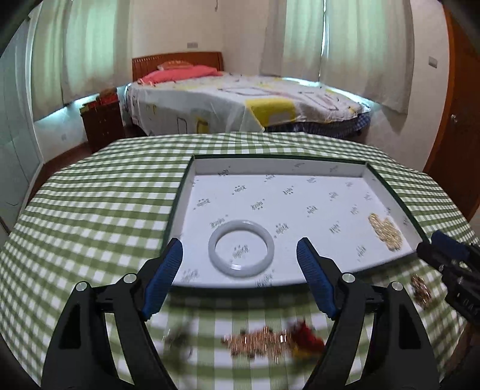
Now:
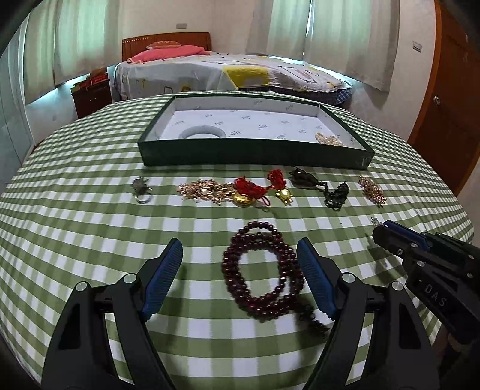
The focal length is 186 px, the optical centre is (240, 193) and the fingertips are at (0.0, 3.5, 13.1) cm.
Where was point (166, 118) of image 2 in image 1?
[187, 195]
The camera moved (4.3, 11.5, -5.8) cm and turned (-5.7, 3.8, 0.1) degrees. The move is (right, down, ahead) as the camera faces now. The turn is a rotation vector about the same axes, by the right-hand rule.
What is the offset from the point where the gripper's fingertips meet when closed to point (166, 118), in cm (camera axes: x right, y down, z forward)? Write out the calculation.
Match in image 1: (187, 195)
Lens distortion: too large to triangulate
Estimated depth: about 29.0 cm
Right of the camera: about -13.0 cm
Down from the camera: about -13.2 cm
Offset = (right, down, depth) - fingertips = (-13.0, -13.2, 29.0) - (0.0, 3.5, 13.1) = (-13.0, -16.7, 15.9) cm
Between the fingers? no
